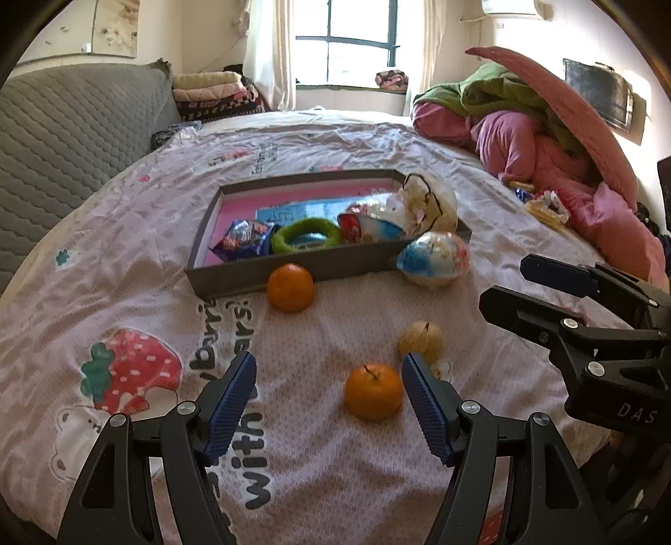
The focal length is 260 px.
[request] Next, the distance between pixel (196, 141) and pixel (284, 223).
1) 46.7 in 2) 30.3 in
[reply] 2)
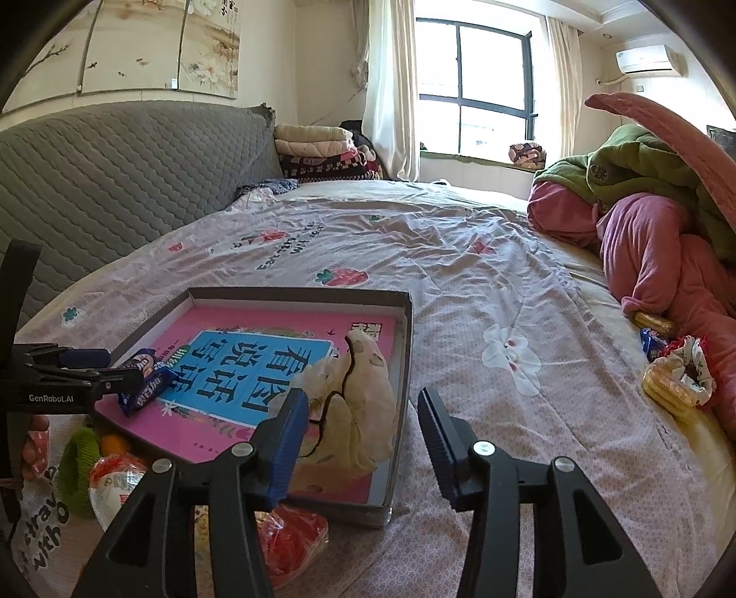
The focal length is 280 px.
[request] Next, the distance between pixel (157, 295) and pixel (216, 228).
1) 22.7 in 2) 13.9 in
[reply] 2)
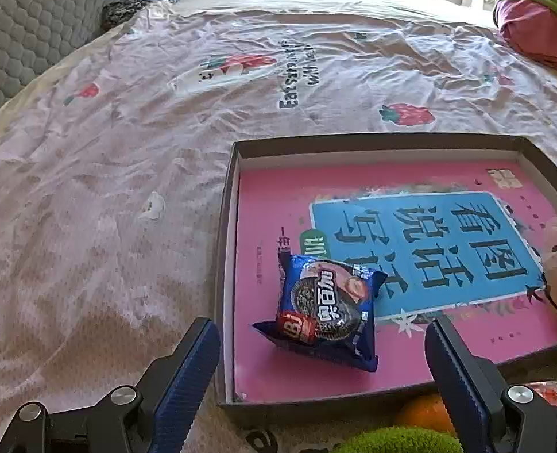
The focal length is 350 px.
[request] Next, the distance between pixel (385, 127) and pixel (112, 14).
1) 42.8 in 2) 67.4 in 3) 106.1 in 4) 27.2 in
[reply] 1)
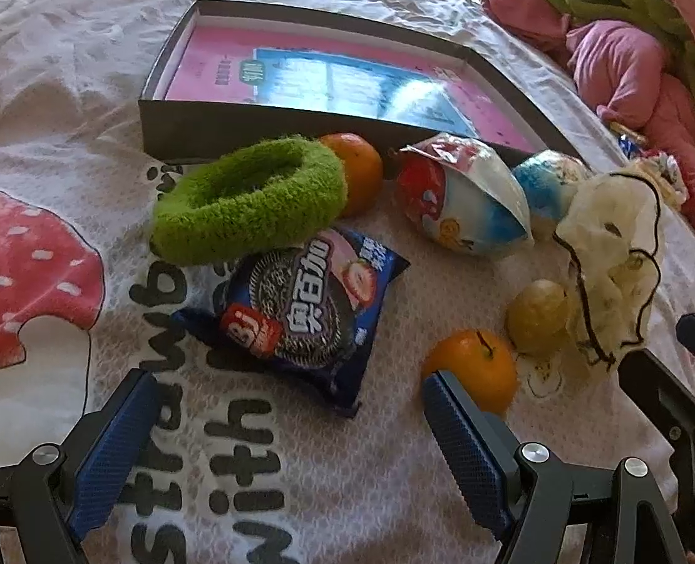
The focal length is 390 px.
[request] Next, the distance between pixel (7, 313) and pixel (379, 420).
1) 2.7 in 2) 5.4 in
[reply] 2)
